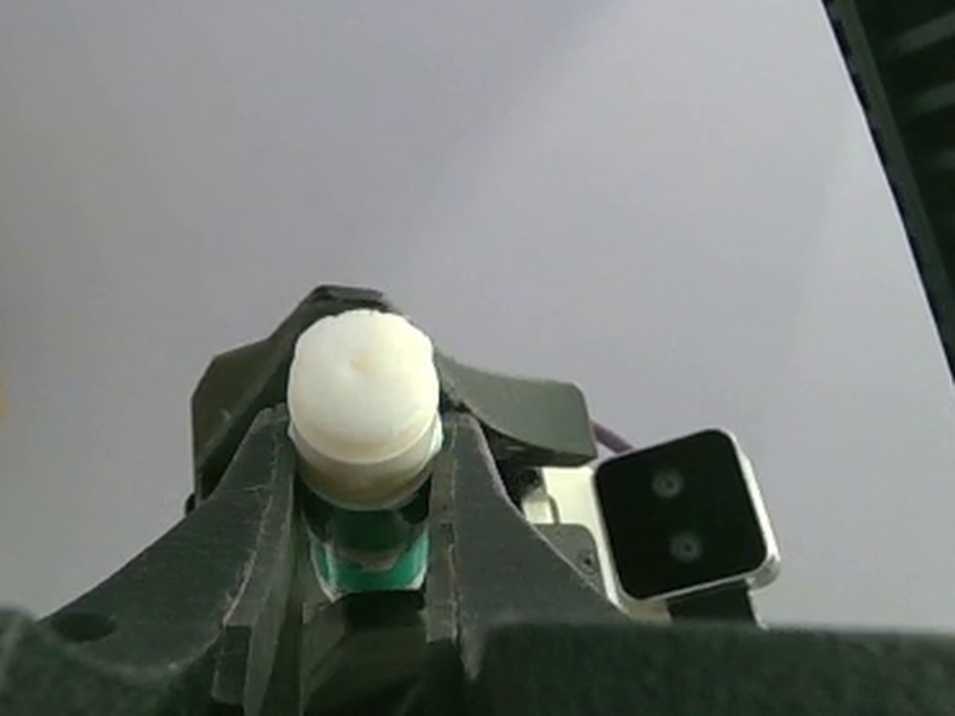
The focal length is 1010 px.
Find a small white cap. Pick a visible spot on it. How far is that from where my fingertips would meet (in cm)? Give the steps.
Where the fingertips would meet: pixel (376, 435), depth ≈ 14.9 cm
Small white cap: pixel (365, 391), depth ≈ 11.3 cm
Ahead = object depth − fingertip depth = 11.3 − 14.9 = -3.6 cm
Right of the fingertips ≈ 0.0 cm
Down from the fingertips ≈ -0.9 cm
Straight-line distance = √(ahead² + right² + down²) = √((-3.6)² + 0.0² + (-0.9)²) = 3.7 cm
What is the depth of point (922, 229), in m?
2.823
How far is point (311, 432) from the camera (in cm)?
11.5
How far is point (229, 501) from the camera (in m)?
0.106
